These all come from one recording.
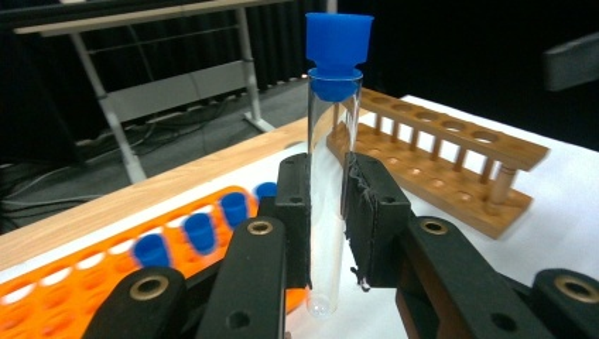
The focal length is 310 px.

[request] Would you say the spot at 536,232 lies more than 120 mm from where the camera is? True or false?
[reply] True
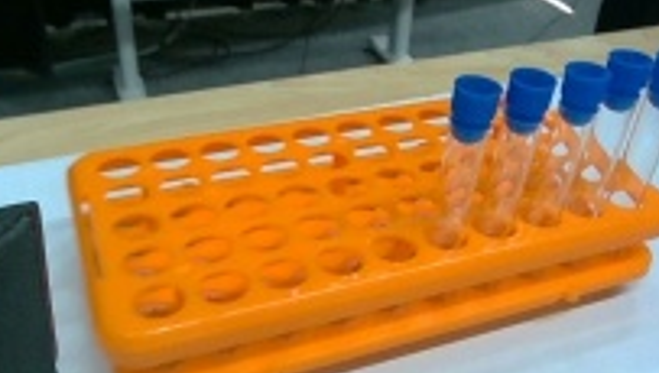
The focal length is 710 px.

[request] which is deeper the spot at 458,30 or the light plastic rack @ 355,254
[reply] The spot at 458,30
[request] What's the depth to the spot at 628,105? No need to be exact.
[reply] 269 mm
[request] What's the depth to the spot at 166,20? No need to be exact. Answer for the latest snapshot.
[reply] 2194 mm
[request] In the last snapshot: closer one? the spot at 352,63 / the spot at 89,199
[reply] The spot at 89,199
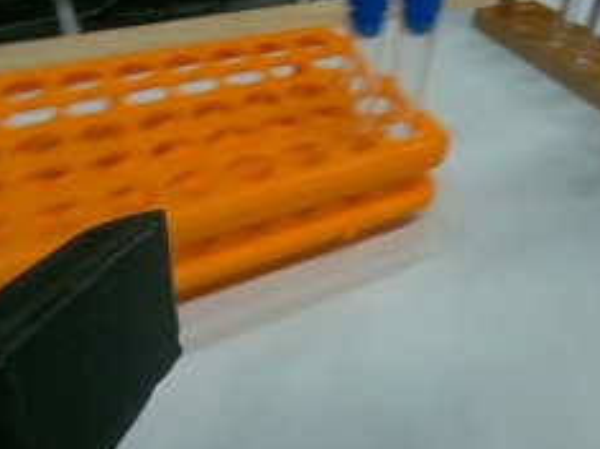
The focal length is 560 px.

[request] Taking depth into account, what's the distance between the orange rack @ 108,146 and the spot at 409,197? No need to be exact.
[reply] 126 mm
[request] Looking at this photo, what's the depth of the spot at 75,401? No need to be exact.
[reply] 70 mm
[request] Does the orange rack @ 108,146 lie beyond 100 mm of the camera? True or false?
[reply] True
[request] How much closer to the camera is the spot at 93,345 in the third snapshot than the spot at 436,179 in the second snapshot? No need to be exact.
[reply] 241 mm
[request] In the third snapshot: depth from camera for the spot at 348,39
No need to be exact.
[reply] 302 mm
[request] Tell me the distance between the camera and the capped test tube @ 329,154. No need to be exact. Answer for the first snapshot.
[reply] 78 mm
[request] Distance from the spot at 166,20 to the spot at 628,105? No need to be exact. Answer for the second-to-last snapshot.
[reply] 2078 mm
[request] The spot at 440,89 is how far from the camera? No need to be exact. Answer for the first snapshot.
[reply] 1067 mm
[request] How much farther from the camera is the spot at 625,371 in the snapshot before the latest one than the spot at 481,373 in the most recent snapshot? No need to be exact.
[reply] 83 mm
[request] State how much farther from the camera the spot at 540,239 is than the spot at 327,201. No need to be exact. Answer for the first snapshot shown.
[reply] 194 mm
